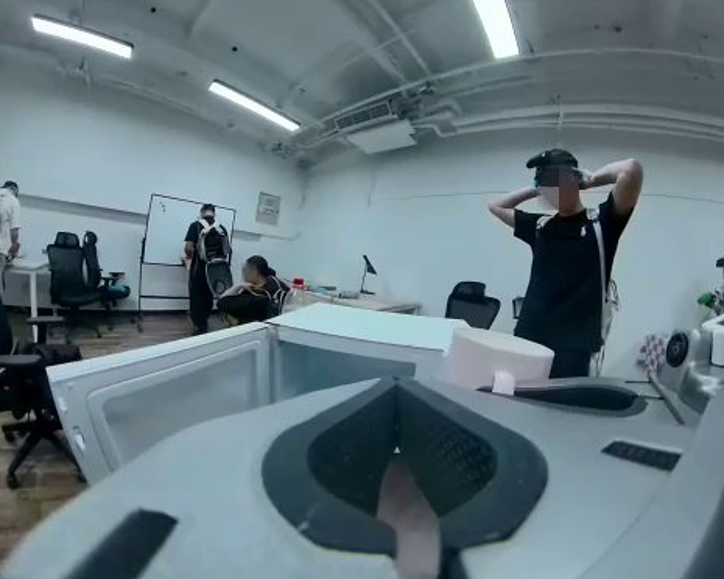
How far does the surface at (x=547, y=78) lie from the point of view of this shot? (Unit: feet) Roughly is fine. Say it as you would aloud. Four feet
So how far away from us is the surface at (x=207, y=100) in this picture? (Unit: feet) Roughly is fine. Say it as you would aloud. Eight feet
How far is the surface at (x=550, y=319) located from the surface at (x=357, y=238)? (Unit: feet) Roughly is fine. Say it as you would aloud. Ten feet
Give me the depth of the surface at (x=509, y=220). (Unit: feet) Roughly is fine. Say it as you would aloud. Three feet
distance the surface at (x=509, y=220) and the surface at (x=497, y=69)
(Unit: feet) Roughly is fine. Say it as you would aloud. Seven feet
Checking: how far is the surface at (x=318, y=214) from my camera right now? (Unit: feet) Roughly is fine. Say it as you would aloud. Fourteen feet
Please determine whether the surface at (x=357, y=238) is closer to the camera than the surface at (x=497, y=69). No
